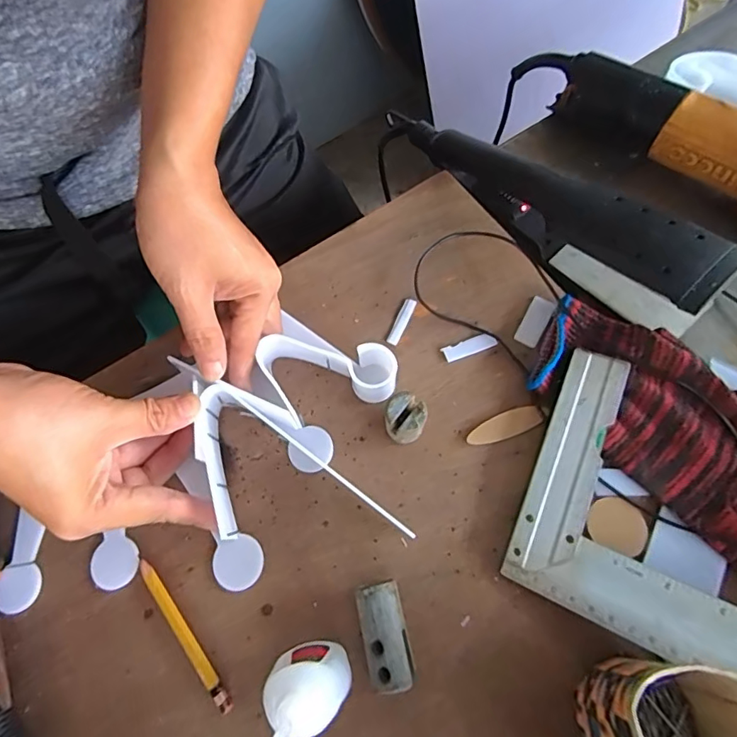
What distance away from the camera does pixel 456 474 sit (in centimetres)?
34.4

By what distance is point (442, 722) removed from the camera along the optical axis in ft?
0.998

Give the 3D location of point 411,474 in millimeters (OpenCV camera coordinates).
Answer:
(27, 67, 345)

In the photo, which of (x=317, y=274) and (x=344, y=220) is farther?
(x=344, y=220)

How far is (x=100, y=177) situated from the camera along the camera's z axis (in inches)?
14.59

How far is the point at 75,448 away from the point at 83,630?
0.135m

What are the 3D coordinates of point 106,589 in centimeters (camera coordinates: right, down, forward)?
(-16.6, 13.6, 32.4)

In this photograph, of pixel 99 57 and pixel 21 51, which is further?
pixel 99 57

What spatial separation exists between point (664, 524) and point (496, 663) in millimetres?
129

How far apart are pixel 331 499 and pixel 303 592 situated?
56 millimetres

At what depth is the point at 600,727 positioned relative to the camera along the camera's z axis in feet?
0.863

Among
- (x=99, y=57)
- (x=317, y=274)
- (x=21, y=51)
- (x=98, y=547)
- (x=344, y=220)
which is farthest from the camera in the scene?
(x=344, y=220)

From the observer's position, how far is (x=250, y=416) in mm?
359

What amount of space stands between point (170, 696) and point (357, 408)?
0.200 m

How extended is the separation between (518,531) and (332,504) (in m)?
0.115

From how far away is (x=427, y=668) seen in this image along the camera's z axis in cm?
31.1

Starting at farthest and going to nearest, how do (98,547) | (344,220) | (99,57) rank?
(344,220) > (98,547) > (99,57)

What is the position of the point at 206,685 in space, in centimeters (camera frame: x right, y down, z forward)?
(-9.5, 17.8, 30.7)

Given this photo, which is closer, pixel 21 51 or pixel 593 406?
pixel 21 51

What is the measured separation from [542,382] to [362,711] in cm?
22.0

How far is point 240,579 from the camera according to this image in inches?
12.80

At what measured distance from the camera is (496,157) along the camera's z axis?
389 millimetres

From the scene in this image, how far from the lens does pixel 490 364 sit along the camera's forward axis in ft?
1.212
